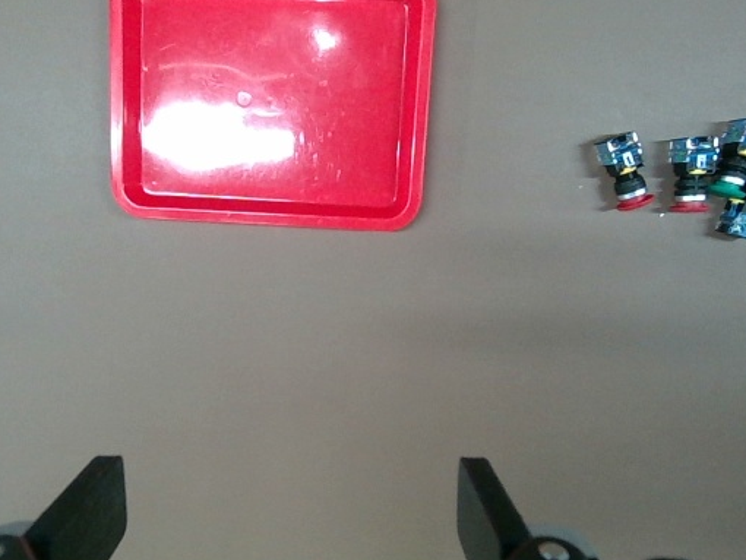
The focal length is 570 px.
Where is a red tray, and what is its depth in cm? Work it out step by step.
Location: (272, 81)
Edge pixels: (112, 86), (428, 100)
Span in the image = sqrt((428 - 112)**2 + (100 - 86)**2) = 316 px
True span ~ 32.9 cm
Distance from the camera = focal length * true span / span in the image = 570 * 32.9 / 316 = 59.3 cm
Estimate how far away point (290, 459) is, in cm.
67.9
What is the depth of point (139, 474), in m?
0.690
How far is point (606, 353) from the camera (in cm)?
64.5
